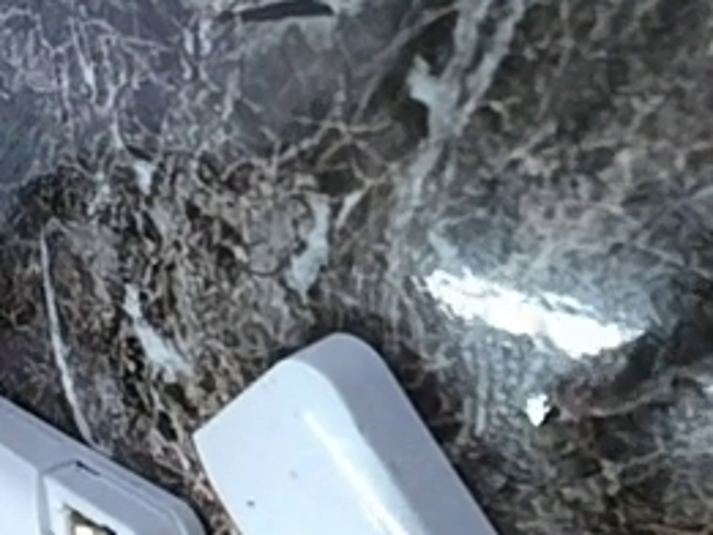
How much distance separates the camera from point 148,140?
0.143 meters

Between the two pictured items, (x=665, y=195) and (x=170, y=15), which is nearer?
(x=665, y=195)

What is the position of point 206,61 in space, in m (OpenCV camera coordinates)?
(-0.022, -0.028, 0.129)

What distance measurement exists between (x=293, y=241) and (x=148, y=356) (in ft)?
0.159

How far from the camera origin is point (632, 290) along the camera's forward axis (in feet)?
0.303

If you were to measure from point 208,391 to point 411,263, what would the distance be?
0.053 meters

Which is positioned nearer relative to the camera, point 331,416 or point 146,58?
point 331,416

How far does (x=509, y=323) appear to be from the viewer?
10.5 cm

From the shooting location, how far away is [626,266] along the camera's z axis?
0.092 meters

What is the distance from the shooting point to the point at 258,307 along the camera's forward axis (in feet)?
0.444

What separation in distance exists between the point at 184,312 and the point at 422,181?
57 millimetres

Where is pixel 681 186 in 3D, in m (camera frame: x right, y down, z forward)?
(0.031, -0.007, 0.086)

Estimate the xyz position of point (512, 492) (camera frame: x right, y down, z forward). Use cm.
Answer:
(1.8, 2.8, 11.2)

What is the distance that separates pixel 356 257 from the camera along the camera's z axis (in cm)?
11.9

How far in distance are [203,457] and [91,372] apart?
0.051 meters

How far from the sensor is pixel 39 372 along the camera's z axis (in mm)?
196

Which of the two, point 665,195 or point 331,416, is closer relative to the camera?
point 665,195

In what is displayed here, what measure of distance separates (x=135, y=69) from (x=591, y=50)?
0.260ft

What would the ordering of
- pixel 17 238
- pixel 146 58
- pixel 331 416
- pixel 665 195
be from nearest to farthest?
1. pixel 665 195
2. pixel 331 416
3. pixel 146 58
4. pixel 17 238

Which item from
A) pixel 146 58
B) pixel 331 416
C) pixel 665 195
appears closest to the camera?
pixel 665 195

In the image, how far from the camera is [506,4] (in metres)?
0.093

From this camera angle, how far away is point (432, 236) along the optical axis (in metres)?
0.109
